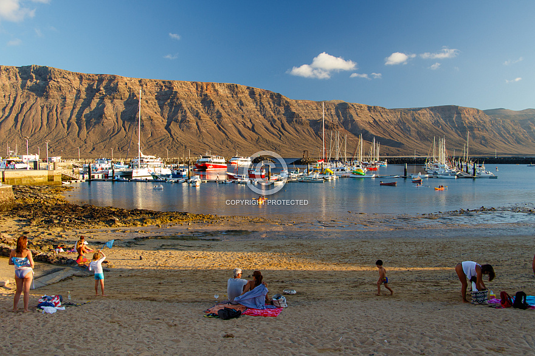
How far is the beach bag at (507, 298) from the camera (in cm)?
778.1
